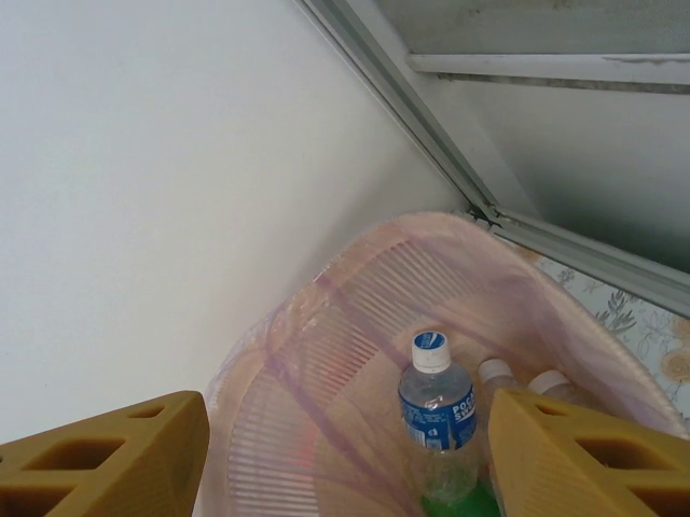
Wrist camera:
How far off is the blue-labelled bottle at (437,409) from whoever took this picture?
a. 66.8 cm
b. 33.8 cm
c. 8.6 cm
d. 17.1 cm

b

Find the distance between the bin at (323,420) and the camera.
a. 36.6 cm
b. 23.4 cm

a

Which of the two, the surface at (666,169) or the surface at (617,32), is further from the camera?
a. the surface at (617,32)
b. the surface at (666,169)

b

Quick check: how far is the bin at (323,420) from the blue-labelled bottle at (437,409)?
a. 5.0 cm
b. 38.0 cm
c. 9.8 cm
d. 19.3 cm

c

